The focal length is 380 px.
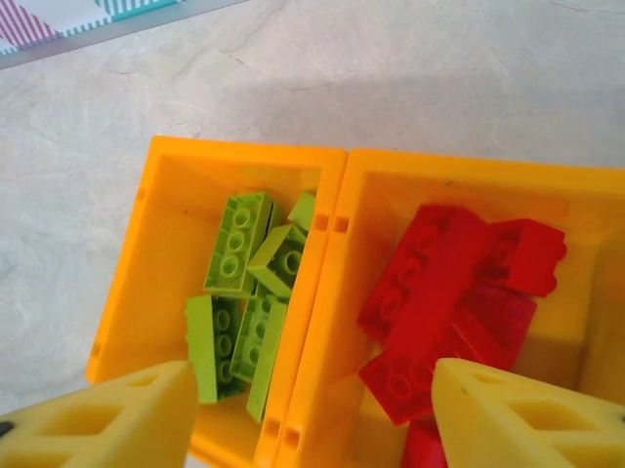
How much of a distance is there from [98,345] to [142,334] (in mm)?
23

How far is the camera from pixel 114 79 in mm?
374

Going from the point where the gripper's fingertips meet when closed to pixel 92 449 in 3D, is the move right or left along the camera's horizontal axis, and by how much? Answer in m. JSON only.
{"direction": "left", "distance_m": 0.033}

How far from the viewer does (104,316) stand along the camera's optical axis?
0.209m

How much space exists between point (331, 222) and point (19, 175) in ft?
1.346

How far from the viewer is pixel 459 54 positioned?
23.8cm

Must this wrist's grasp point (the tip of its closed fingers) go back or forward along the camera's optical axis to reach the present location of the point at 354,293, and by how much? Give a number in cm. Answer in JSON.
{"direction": "forward", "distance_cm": 8.1}

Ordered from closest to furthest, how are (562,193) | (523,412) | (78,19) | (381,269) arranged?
1. (523,412)
2. (562,193)
3. (381,269)
4. (78,19)

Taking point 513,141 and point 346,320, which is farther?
point 513,141

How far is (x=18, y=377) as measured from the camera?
13.72 inches

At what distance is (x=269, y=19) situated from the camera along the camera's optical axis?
30.8 centimetres

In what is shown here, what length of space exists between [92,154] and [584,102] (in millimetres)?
391

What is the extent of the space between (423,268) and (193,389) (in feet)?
0.390

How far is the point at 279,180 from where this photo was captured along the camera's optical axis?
0.677ft

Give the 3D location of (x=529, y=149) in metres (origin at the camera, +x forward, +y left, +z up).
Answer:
(0.211, -0.123, 0.048)

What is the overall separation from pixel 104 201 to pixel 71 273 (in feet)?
0.237

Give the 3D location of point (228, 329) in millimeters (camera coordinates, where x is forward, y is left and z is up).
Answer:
(254, 53, -62)

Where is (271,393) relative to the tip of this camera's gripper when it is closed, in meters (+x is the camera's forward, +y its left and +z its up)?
(0.068, 0.017, -0.032)

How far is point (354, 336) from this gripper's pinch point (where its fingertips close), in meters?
0.094

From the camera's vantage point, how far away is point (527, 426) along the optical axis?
0.060 metres

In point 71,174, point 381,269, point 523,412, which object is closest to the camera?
point 523,412

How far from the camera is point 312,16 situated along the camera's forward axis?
290mm

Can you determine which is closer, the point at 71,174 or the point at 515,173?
the point at 515,173

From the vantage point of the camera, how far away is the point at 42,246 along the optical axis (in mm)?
371

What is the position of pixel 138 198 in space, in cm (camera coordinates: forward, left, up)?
(21.6, 9.6, 2.1)

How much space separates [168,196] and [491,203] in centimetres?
17.1

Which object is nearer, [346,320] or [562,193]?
[562,193]
